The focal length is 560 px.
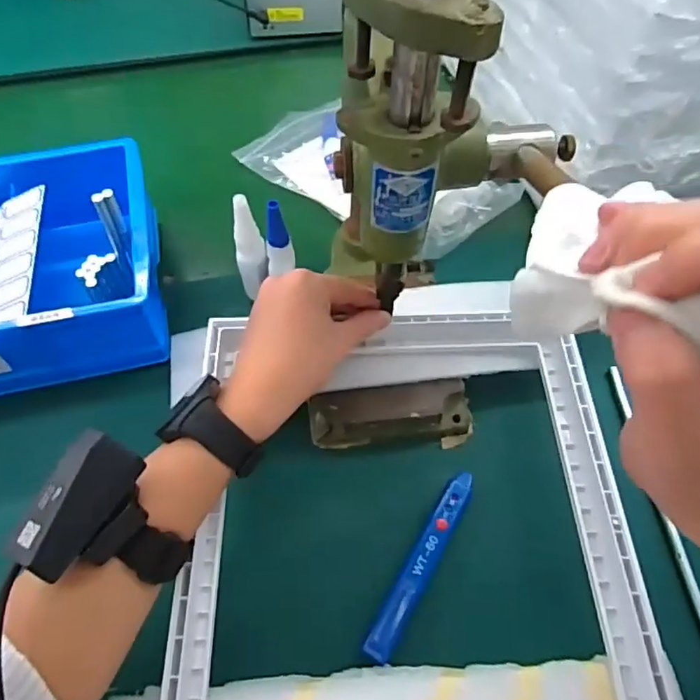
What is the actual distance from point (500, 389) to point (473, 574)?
0.468 ft

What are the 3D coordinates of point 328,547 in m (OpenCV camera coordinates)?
(-0.016, 0.144, 0.400)

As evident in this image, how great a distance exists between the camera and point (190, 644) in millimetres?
327

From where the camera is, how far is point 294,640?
1.187 ft

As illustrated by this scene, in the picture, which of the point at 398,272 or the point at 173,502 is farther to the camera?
the point at 398,272

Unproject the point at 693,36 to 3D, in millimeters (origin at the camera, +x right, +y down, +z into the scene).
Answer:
(240, -219, 409)

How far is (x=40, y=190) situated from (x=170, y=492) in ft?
1.079

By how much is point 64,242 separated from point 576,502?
1.443ft

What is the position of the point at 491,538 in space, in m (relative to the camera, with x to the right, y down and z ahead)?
(0.101, 0.137, 0.407)

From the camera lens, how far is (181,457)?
0.319 m

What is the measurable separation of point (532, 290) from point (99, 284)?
35.2cm

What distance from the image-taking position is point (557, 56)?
49.3 centimetres

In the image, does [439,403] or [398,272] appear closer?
[398,272]

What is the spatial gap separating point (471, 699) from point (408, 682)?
0.036m

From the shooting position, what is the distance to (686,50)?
0.409m

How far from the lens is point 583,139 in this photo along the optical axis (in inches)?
18.78

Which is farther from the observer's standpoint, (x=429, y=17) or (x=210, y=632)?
(x=210, y=632)

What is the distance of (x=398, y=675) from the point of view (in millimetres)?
329

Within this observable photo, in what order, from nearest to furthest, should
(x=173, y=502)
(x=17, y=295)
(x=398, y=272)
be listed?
(x=173, y=502) → (x=398, y=272) → (x=17, y=295)

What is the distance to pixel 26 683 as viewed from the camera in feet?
0.814

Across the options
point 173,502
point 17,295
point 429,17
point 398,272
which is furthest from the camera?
point 17,295

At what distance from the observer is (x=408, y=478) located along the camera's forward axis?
1.424 feet

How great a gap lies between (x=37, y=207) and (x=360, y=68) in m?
0.332
